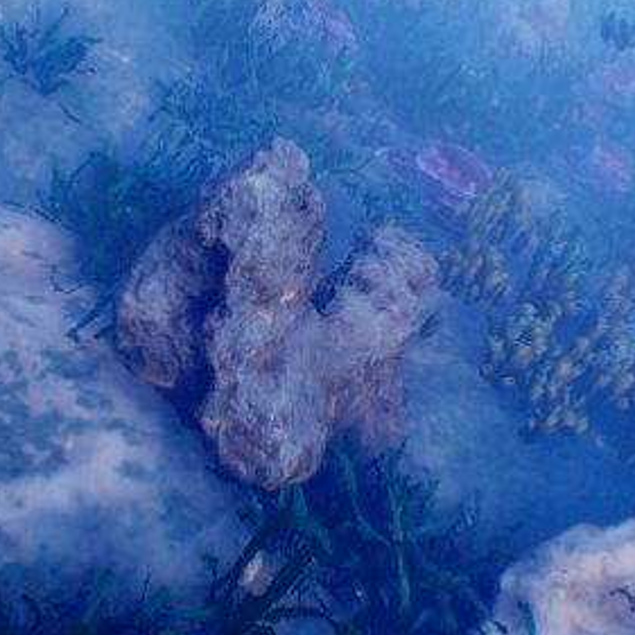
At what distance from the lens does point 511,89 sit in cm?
1253

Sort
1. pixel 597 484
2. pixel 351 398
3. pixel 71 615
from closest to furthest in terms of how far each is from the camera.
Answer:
1. pixel 71 615
2. pixel 351 398
3. pixel 597 484

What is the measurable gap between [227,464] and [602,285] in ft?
22.0

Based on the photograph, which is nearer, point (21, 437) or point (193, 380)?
point (21, 437)

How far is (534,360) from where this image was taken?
8.85m

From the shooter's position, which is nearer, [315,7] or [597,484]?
[597,484]

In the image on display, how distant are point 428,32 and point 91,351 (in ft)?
33.6

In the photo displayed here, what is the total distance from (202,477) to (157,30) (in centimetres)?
676

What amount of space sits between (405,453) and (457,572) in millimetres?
1460

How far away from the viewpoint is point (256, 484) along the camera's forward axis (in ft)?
18.8

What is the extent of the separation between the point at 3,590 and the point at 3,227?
13.0 ft

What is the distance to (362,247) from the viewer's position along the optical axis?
7529 mm

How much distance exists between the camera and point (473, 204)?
9913mm

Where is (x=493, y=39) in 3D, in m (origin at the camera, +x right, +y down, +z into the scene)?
(3.55, -5.69, 14.97)

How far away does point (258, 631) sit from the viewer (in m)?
4.42

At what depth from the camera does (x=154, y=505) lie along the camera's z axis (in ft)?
17.8

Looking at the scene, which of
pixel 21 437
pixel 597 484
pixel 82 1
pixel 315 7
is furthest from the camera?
pixel 315 7

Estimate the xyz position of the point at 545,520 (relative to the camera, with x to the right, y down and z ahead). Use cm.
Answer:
(225, 202, 736)

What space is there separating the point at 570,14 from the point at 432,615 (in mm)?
15245

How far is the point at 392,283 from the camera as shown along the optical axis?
6.84 meters

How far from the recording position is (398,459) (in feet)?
23.3

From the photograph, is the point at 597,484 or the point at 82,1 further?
the point at 82,1

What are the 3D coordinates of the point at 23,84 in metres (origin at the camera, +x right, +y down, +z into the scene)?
(-3.49, -2.75, 8.34)
